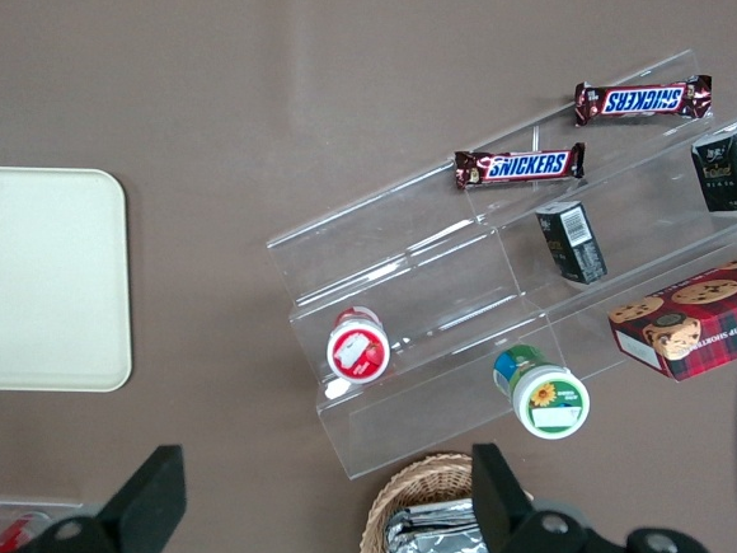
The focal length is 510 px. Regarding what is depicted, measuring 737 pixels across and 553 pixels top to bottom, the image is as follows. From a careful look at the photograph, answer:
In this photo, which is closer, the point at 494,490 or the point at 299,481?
the point at 494,490

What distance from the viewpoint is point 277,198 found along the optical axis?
57.1cm

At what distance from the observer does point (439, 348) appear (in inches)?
23.14

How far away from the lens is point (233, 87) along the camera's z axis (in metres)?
0.56

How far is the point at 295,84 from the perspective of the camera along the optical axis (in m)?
0.56

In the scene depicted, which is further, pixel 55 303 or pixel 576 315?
pixel 55 303

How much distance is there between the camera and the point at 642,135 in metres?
0.56

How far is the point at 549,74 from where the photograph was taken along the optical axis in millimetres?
557

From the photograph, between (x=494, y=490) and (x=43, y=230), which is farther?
(x=43, y=230)

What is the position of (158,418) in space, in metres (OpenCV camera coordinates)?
(-0.253, 0.171, 0.606)

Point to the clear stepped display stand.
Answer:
(510, 294)

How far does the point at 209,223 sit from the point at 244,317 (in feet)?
0.38

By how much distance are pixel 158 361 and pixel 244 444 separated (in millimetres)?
143

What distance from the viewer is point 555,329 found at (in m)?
0.49

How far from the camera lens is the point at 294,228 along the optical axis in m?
0.57

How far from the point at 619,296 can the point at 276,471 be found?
436 mm

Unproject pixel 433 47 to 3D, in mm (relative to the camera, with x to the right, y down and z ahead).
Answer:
(71, -249, 551)

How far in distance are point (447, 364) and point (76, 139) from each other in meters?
0.49
